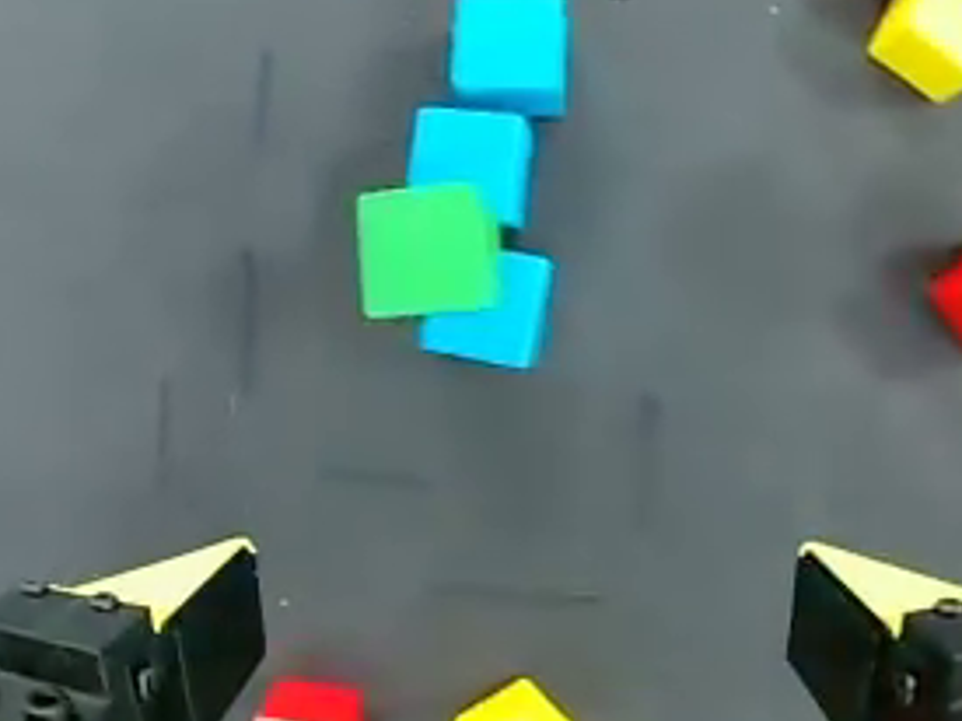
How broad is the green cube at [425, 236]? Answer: 0.032 meters
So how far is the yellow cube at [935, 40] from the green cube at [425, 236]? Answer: 0.159 meters
